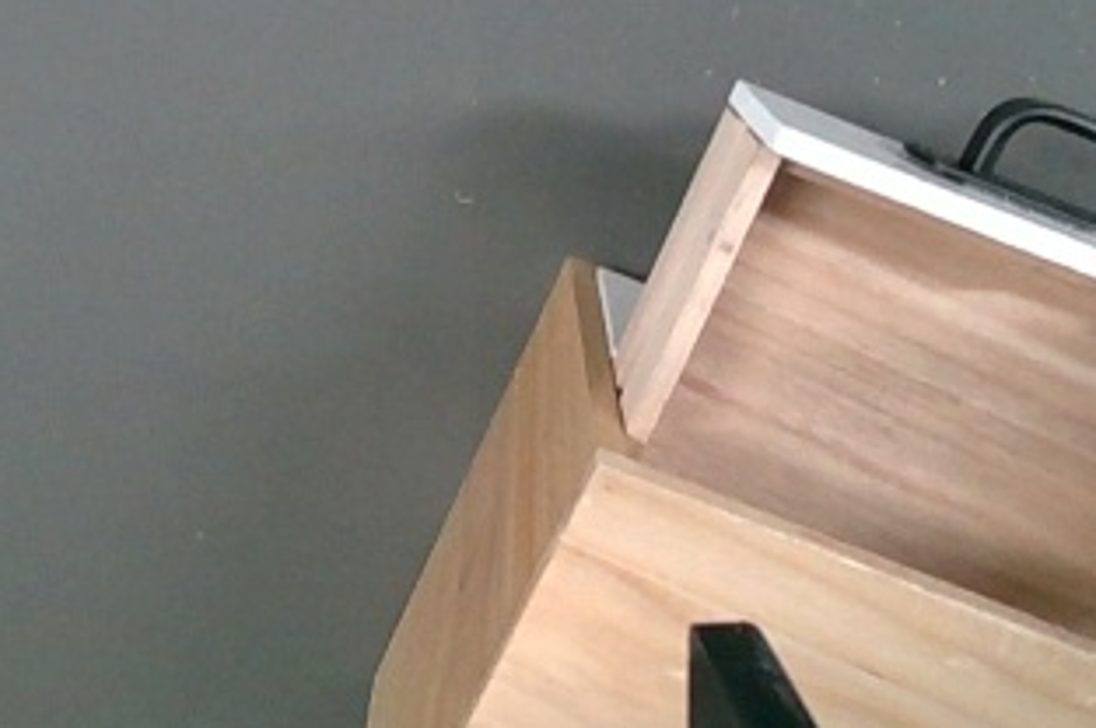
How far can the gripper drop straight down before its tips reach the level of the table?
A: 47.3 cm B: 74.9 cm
A
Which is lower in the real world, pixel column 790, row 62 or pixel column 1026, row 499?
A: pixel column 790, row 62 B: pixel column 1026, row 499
A
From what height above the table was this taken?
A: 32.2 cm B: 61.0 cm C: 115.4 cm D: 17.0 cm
B
